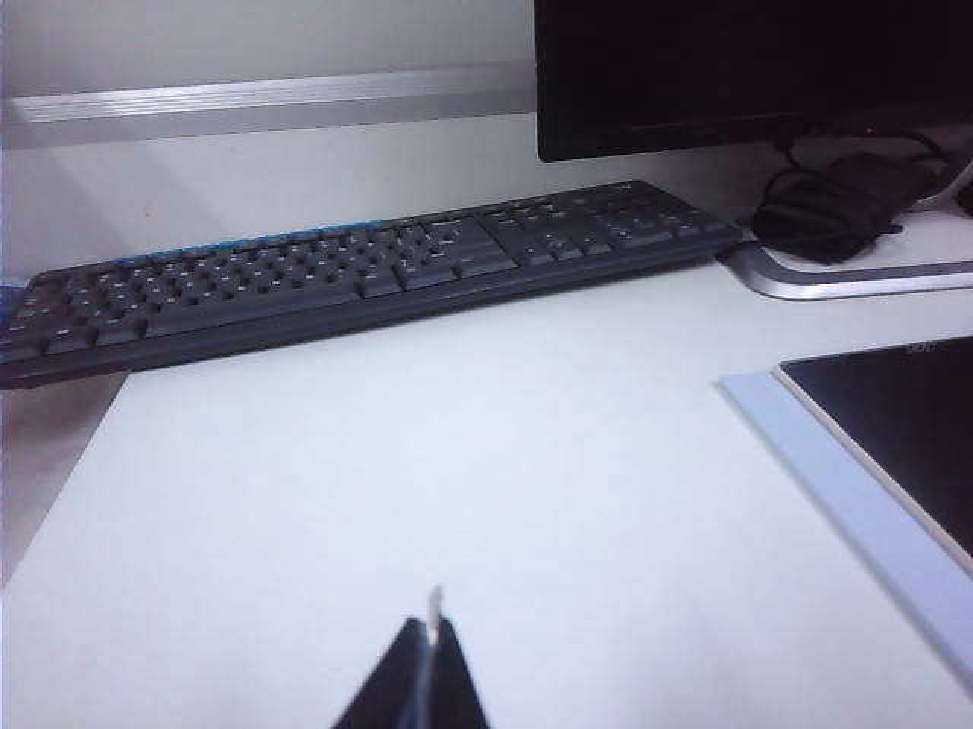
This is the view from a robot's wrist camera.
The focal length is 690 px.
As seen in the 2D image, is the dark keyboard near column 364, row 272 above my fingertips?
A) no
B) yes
B) yes
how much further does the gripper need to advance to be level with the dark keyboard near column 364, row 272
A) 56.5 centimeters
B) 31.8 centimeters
B) 31.8 centimeters
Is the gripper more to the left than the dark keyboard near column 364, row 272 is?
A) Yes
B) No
B) No
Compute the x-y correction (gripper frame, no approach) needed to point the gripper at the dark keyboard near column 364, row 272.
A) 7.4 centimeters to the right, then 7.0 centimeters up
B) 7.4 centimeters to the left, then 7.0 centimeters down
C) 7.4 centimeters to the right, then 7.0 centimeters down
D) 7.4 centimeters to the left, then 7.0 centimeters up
B) 7.4 centimeters to the left, then 7.0 centimeters down
